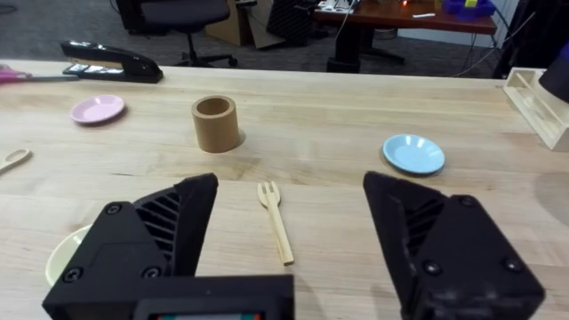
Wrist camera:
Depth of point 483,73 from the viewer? approx. 2.416 m
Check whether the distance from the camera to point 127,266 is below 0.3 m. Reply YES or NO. YES
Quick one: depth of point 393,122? approx. 0.511 m
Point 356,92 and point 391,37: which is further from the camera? point 391,37
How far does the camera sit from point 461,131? approx. 0.494 m
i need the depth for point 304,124 approx. 0.505 m
